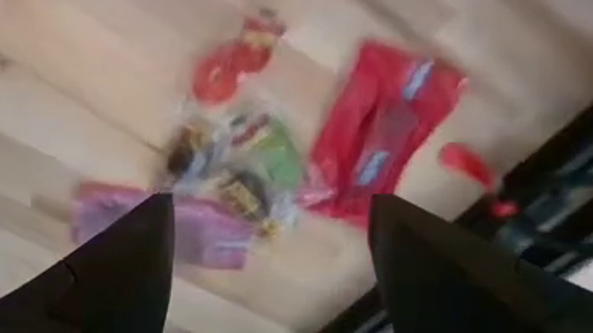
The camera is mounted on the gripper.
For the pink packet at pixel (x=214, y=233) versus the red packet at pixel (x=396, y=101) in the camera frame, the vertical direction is down.
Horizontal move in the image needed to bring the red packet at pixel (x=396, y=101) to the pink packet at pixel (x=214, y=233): left.
